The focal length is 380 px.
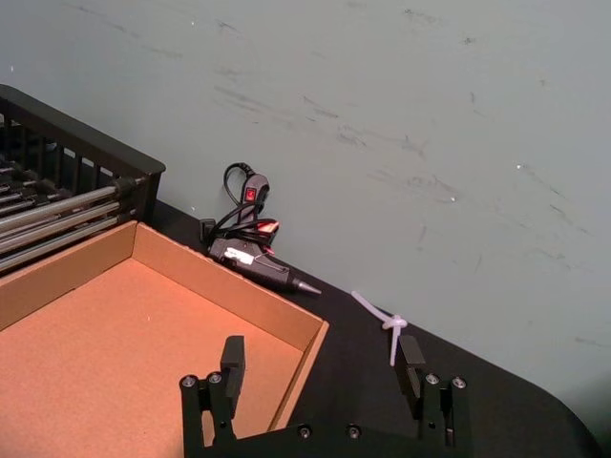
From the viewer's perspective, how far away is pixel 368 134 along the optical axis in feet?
1.199

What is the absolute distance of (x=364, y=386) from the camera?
0.323m

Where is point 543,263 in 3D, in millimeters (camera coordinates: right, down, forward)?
(227, 28, 359)

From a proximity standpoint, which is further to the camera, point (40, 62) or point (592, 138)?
point (40, 62)

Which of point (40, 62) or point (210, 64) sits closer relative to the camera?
point (210, 64)

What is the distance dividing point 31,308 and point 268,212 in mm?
238

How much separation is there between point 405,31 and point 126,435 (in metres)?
0.369

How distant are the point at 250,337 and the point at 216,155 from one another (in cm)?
21.3

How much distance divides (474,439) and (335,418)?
0.127 meters

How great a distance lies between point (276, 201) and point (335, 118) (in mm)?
113

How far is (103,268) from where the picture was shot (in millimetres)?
325

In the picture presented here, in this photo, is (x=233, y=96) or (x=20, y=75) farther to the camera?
(x=20, y=75)

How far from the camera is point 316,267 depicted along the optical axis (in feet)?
1.437

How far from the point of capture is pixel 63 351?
0.252m

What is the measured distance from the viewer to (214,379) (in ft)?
0.511

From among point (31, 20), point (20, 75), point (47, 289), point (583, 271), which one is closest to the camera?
point (47, 289)

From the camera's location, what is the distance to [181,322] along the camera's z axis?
1.026 feet

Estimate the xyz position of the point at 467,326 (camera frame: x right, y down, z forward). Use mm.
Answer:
(174, 101, 408)

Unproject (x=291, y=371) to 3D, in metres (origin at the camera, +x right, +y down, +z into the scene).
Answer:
(-0.013, 0.113, 0.309)

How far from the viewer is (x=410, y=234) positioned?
389 millimetres

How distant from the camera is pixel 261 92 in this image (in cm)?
38.5

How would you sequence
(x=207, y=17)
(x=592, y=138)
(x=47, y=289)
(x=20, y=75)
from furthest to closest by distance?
1. (x=20, y=75)
2. (x=207, y=17)
3. (x=592, y=138)
4. (x=47, y=289)

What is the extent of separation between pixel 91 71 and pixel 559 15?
48.1cm
